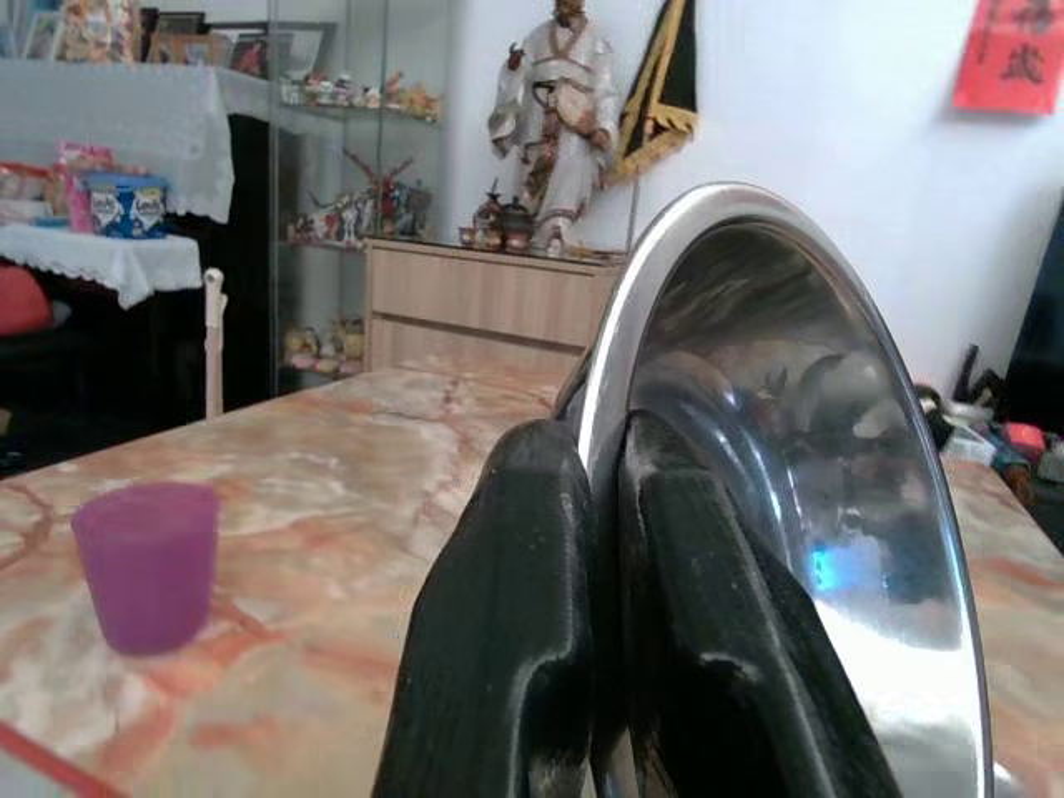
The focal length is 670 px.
**Question:** So how long's the purple cup?
**Answer:** 9.7 cm

**Question:** What distance is the purple cup from the camera at?
**Answer:** 35.4 cm

